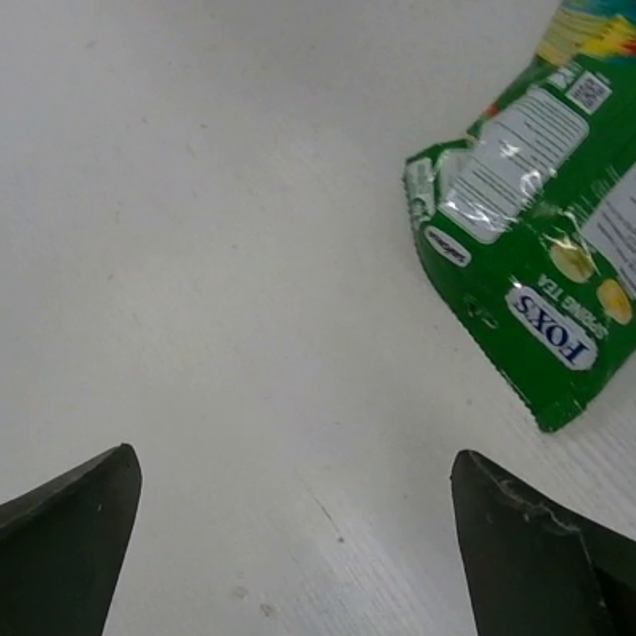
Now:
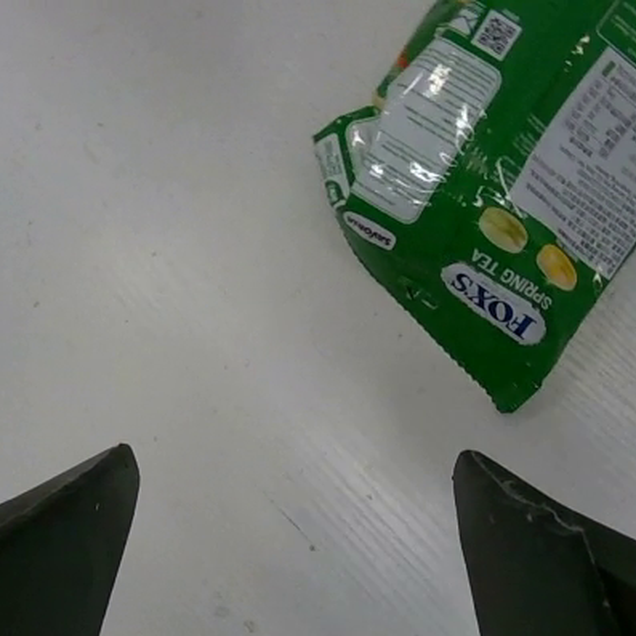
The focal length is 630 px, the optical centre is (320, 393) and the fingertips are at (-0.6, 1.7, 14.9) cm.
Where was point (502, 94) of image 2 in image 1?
[587, 143]
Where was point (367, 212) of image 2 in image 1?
[449, 229]
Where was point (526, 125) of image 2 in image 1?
[603, 173]
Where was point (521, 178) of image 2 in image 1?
[593, 217]
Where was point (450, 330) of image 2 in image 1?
[505, 350]
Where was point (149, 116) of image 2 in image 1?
[252, 124]
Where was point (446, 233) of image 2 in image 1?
[518, 256]
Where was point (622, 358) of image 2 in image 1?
out of view
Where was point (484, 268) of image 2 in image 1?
[548, 293]
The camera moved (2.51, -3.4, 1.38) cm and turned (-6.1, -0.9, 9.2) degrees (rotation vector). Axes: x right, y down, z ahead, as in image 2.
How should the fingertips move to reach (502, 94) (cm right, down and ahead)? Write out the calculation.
Match in image 1: (587, 143)
Lens distortion: small
Without the rotation = (587, 143) rotated by (6.1, 0.9, -9.2) degrees = (562, 16)
Disparity in y = 16 - 94 = -78 px
Pixels from centre = 16 - 393 = -377 px
Depth = (focal length * move down - pixels from centre * move ahead) / disparity = (630 * (-3.4) - (-377) * 1.38) / (-78) = (-2142 - (-520.26)) / (-78) = -1621.74 / (-78) = 20.8 cm
Right of the camera ≈ 6.1 cm
Down from the camera ≈ -10.0 cm
From the fingertips = (right, down, depth) - fingertips = (6.1, -10.0, 20.8) - (-0.6, 1.7, 14.9) = (6.7, -11.7, 5.9) cm
Between the fingers? no
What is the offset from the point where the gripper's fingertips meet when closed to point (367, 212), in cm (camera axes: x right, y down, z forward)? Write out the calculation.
Match in image 1: (449, 229)
Lens distortion: small
Without the rotation = (449, 229) rotated by (6.1, 0.9, -9.2) degrees = (430, 134)
Disparity in y = 134 - 212 = -78 px
Pixels from centre = 134 - 393 = -259 px
Depth = (focal length * move down - pixels from centre * move ahead) / disparity = (630 * (-3.4) - (-259) * 1.38) / (-78) = (-2142 - (-357.42)) / (-78) = -1784.58 / (-78) = 22.9 cm
Right of the camera = (x - centre x) * depth / focal length = (367 - 320) * 22.9 / 630 = 1.7 cm
Down from the camera = (y - centre y) * depth / focal length = (212 - 393) * 22.9 / 630 = -6.6 cm
From the fingertips = (right, down, depth) - fingertips = (1.7, -6.6, 22.9) - (-0.6, 1.7, 14.9) = (2.3, -8.3, 8.0) cm
Between the fingers? no
